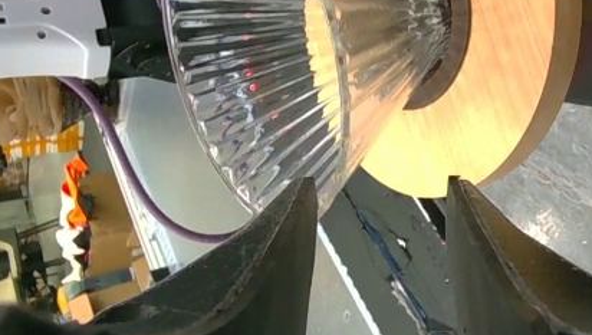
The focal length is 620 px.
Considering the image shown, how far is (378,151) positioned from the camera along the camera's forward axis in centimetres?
21.8

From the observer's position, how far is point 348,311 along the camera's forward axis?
52.5 cm

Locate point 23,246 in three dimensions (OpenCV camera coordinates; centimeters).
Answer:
(-237.6, 68.3, 595.4)

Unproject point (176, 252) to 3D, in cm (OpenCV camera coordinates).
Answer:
(-15.8, 11.3, 88.1)

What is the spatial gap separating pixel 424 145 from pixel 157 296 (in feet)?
0.419

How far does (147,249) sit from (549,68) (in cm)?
91.2

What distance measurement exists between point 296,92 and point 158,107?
0.688 metres

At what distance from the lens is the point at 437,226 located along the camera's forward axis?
1.356 ft

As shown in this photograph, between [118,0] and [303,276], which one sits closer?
[303,276]

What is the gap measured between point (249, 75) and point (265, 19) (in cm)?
1.8

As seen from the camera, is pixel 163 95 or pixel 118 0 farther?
pixel 163 95

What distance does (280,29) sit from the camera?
0.639ft

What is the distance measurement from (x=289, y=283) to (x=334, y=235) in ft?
1.369

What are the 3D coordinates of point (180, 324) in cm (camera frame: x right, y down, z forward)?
(-1.2, 1.7, 7.2)

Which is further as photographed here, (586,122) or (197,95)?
(586,122)

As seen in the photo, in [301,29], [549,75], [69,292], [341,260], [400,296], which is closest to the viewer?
[549,75]

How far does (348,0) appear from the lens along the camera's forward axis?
0.136 metres

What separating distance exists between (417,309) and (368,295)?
0.061 meters

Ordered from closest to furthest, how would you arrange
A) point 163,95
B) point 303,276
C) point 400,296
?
point 303,276, point 400,296, point 163,95

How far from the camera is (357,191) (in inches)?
19.08

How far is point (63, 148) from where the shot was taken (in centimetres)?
477.0

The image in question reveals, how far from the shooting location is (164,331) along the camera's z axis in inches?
2.69

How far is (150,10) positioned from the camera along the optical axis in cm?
47.9
